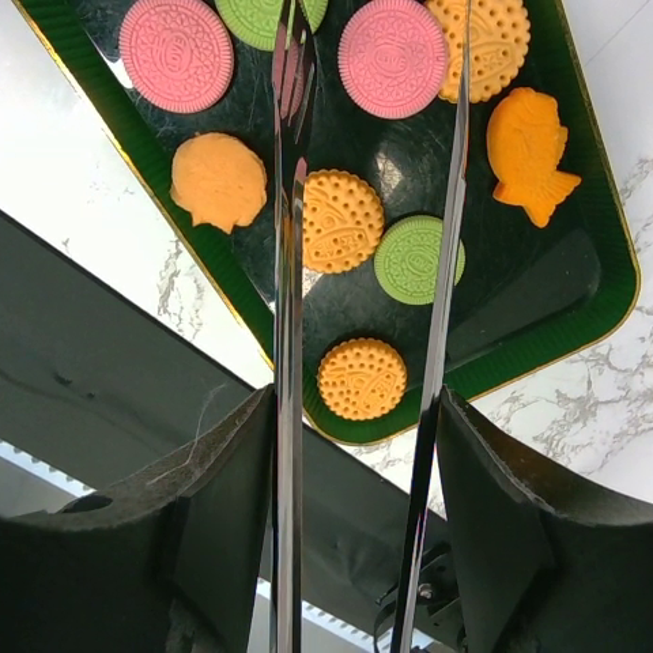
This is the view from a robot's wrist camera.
Which way should a virtual pan shift the view, left or right, so that the round pink cookie at x=174, y=41 drifts toward the edge? right
Trimming the image from the bottom edge upward, which of the round pink cookie at x=174, y=41 or the ridged orange cookie at x=361, y=374 stays visible longer? the round pink cookie
If a scanner read this picture from top to bottom, which of the round pink cookie at x=174, y=41 or the ridged orange cookie at x=361, y=374 would get scanned first? the round pink cookie
If someone meant to list the green cookie at x=407, y=255 and the round pink cookie at x=174, y=41 from right to left but mistakenly went left to right, which would they name first, the green cookie at x=407, y=255 or the round pink cookie at x=174, y=41? the round pink cookie
Suppose a calibration error shifted a marker from the ridged orange cookie at x=361, y=374 to the orange fish-shaped cookie at x=528, y=136. In which direction is the shift, left or right? right
If a box is put right beside the orange fish-shaped cookie at x=528, y=136 on its right-hand side in the picture, is it horizontally closer to the ridged orange cookie at x=361, y=374 than the orange fish-shaped cookie at x=528, y=136 is? no
